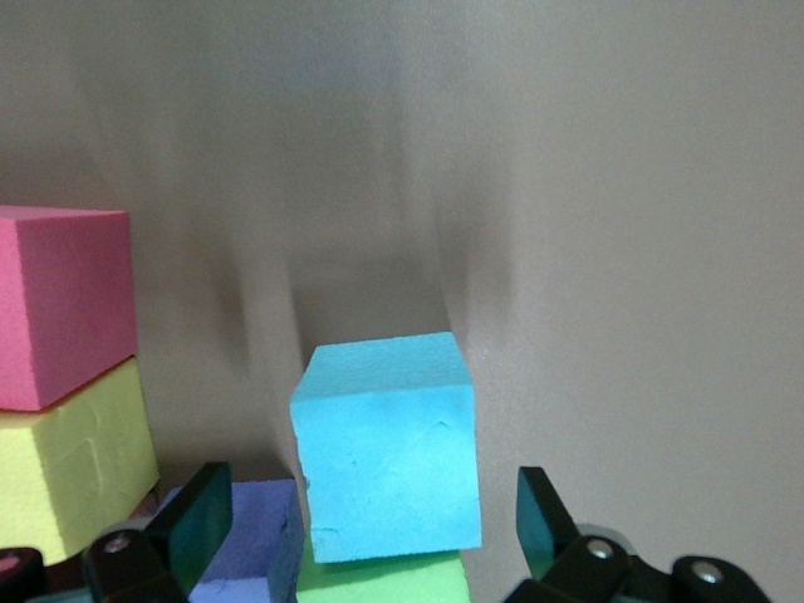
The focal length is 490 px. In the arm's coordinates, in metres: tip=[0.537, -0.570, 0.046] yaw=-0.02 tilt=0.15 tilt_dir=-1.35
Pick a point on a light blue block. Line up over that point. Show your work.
Light blue block: pixel (383, 407)
Where the gripper would land: (375, 491)
Offset right in the picture ≈ 0.004 m
Offset up in the picture ≈ 0.033 m
Picture right, in the arm's axes = (cos(yaw), sin(yaw)) = (cos(-0.02), sin(-0.02)) = (1.000, -0.020)
Picture up, in the arm's axes = (-sin(yaw), cos(yaw)) = (0.020, 1.000)
Move = offset right × picture right + offset up × picture up = 0.004 × (1.000, -0.020) + 0.033 × (0.020, 1.000) = (0.005, 0.033) m
Goal = tip + move = (0.537, -0.570) + (0.005, 0.033) = (0.542, -0.537) m
Distance to move = √(0.005² + 0.033²) = 0.033 m
Lined up before moving (within 0.02 m)? 0.033 ≥ 0.02, so no
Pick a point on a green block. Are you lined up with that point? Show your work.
Green block: pixel (422, 578)
Where the gripper would land: (375, 491)
Offset right in the picture ≈ 0.016 m
Offset up in the picture ≈ -0.029 m
Picture right, in the arm's axes = (cos(yaw), sin(yaw)) = (cos(-0.02), sin(-0.02)) = (1.000, -0.020)
Picture up, in the arm's axes = (-sin(yaw), cos(yaw)) = (0.020, 1.000)
Move = offset right × picture right + offset up × picture up = 0.016 × (1.000, -0.020) + (-0.029) × (0.020, 1.000) = (0.015, -0.029) m
Goal = tip + move = (0.537, -0.570) + (0.015, -0.029) = (0.552, -0.599) m
Distance to move = √(0.015² + (-0.029)²) = 0.033 m
Lined up (within 0.02 m)? 0.033 ≥ 0.02, so no
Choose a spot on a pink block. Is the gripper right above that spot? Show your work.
Pink block: pixel (68, 325)
Where the gripper would land: (375, 491)
Offset right in the picture ≈ -0.101 m
Offset up in the picture ≈ 0.057 m
Picture right, in the arm's axes = (cos(yaw), sin(yaw)) = (cos(-0.02), sin(-0.02)) = (1.000, -0.020)
Picture up, in the arm's axes = (-sin(yaw), cos(yaw)) = (0.020, 1.000)
Move = offset right × picture right + offset up × picture up = -0.101 × (1.000, -0.020) + 0.057 × (0.020, 1.000) = (-0.100, 0.059) m
Goal = tip + move = (0.537, -0.570) + (-0.100, 0.059) = (0.437, -0.511) m
Distance to move = √((-0.100)² + 0.059²) = 0.116 m
Lined up (within 0.02 m)? 0.116 ≥ 0.02, so no
